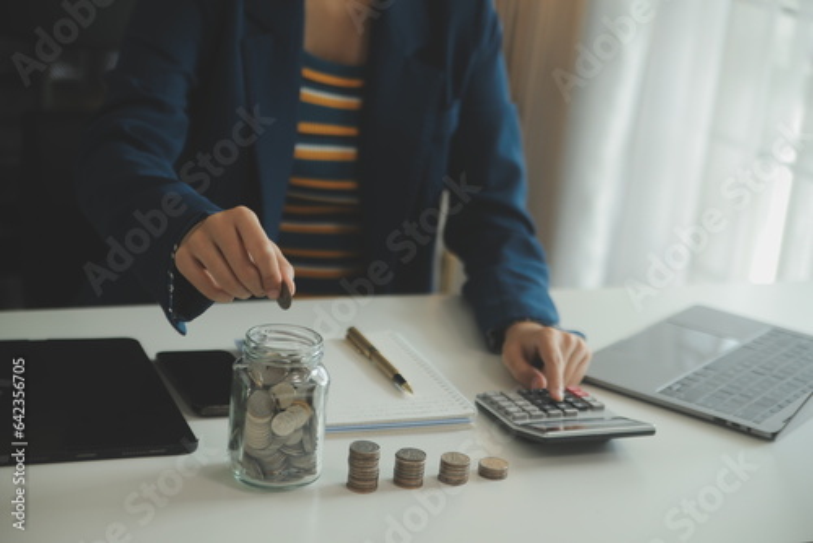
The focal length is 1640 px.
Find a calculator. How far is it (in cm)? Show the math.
Location: (558, 417)
Endpoints: (475, 402), (654, 430)
Apparent size = sqrt((654 - 475)^2 + (430 - 402)^2) = 181 px
Actual size: about 15.7 cm
Distance from the camera = focal length * actual size / apparent size = 1640 * 15.7 / 181 = 142.3 cm
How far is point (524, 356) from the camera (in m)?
1.598
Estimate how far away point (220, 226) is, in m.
1.360
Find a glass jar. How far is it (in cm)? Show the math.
Location: (278, 407)
Endpoints: (272, 486), (283, 325)
Apparent size = sqrt((283 - 272)^2 + (486 - 325)^2) = 161 px
Actual size: about 12.5 cm
Distance from the camera = focal length * actual size / apparent size = 1640 * 12.5 / 161 = 127.3 cm
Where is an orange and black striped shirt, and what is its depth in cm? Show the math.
Location: (324, 182)
Endpoints: (321, 293), (330, 62)
Apparent size = sqrt((330 - 321)^2 + (293 - 62)^2) = 231 px
Actual size: about 26.8 cm
Distance from the camera = focal length * actual size / apparent size = 1640 * 26.8 / 231 = 190.3 cm
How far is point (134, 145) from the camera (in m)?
1.618
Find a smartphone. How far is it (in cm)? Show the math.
Location: (199, 379)
Endpoints: (163, 351), (228, 400)
Apparent size = sqrt((228 - 163)^2 + (400 - 351)^2) = 81 px
Actual size: about 7.2 cm
Distance from the camera = focal length * actual size / apparent size = 1640 * 7.2 / 81 = 145.8 cm
